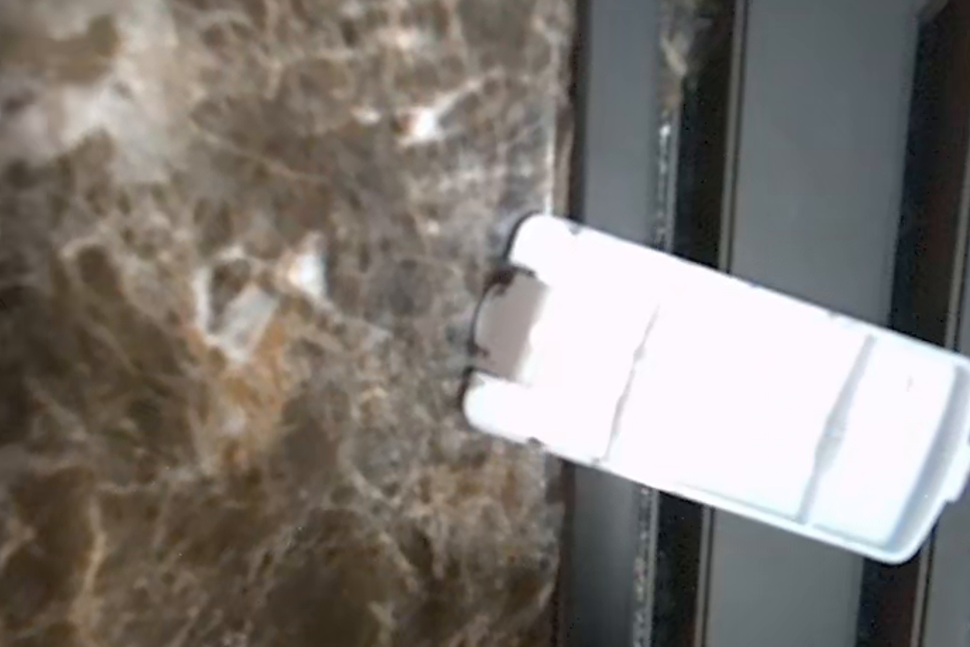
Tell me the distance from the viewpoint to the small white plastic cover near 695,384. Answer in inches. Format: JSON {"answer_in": 4.5}
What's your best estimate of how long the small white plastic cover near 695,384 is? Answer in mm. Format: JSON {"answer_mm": 64}
